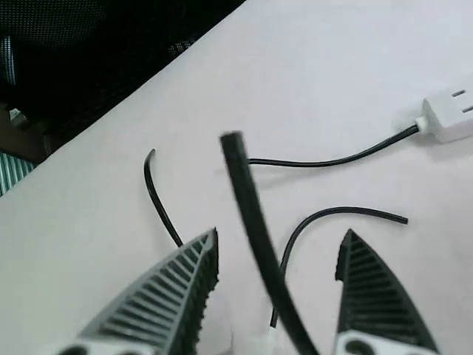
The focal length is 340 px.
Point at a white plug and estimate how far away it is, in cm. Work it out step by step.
Position in the image: (447, 110)
Opposite edges: (444, 89), (444, 141)
Apparent size = 141 - 89 = 52 px
True size ≈ 3.1 cm
Distance = focal length * true size / apparent size = 340 * 3.1 / 52 = 20.3 cm
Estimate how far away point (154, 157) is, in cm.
26.9
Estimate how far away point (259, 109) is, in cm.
25.3
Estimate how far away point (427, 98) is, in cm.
20.2
